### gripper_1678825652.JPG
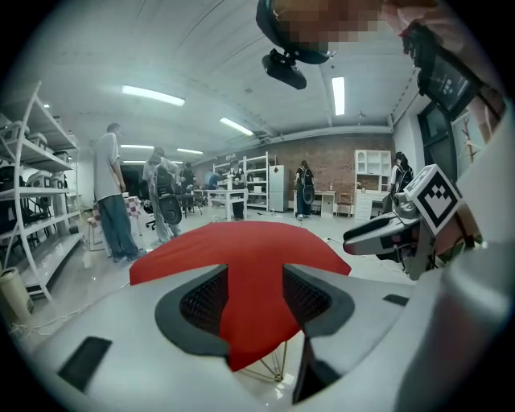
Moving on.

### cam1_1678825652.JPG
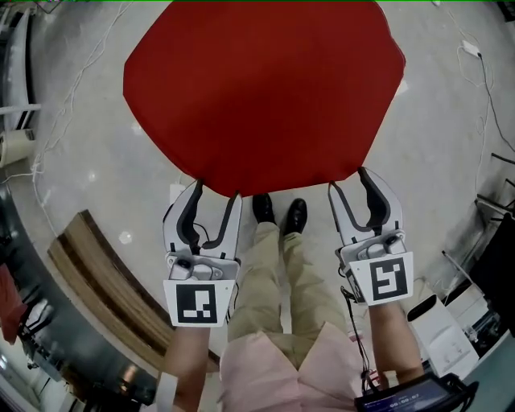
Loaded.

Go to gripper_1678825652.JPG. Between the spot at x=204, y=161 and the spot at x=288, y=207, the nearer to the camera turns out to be the spot at x=288, y=207.
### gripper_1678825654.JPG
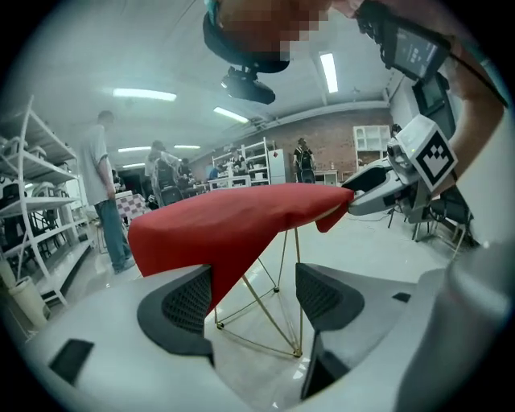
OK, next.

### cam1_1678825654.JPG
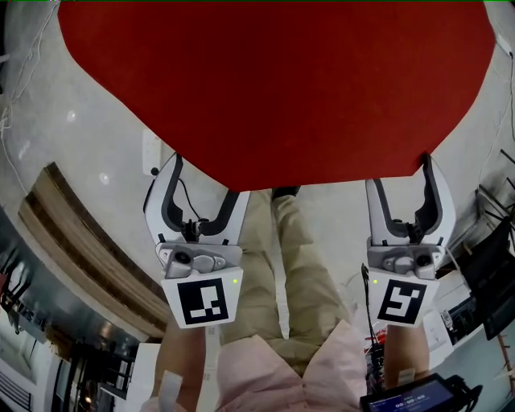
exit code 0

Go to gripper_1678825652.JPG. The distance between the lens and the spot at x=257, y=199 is 4.95 m.
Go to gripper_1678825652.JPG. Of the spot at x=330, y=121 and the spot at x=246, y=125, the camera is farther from the spot at x=246, y=125.
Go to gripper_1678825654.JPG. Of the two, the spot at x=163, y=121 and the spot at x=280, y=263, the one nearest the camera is the spot at x=280, y=263.
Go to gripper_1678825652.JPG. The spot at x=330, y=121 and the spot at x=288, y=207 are 3.07 m apart.
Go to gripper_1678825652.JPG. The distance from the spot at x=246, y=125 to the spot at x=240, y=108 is 0.98 m.
